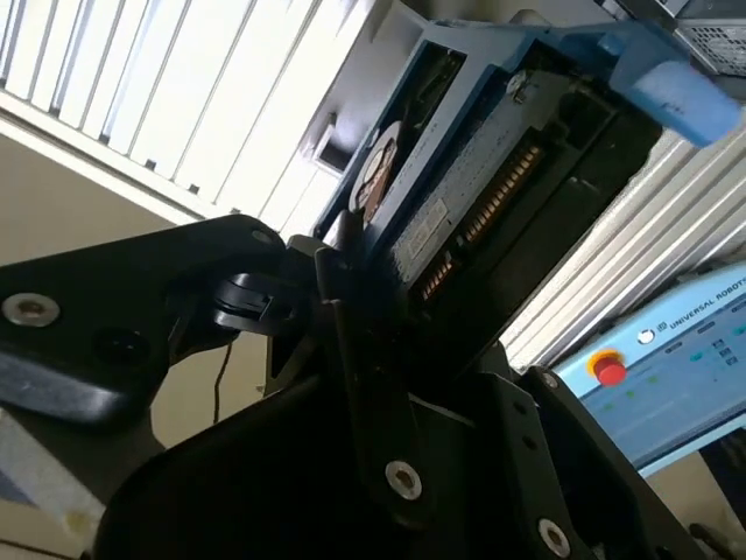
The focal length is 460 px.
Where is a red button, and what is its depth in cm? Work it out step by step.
Location: (610, 370)
Edges: (593, 371), (625, 371)
Span in the image = 625 - 593 = 32 px
Physical span ≈ 3.0 cm
Depth = focal length × physical span / span in the image = 460 × 3.0 / 32 = 43.1 cm
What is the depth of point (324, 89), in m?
0.371
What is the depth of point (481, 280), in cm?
9.6
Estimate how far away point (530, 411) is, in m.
0.097
